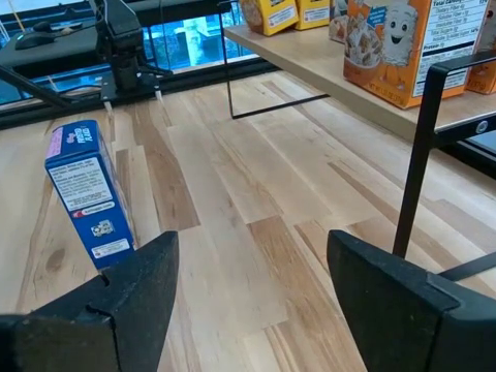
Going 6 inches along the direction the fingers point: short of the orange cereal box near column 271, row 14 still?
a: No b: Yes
b
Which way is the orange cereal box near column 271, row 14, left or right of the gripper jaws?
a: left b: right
b
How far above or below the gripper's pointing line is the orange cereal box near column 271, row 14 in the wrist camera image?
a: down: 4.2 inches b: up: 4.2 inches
b
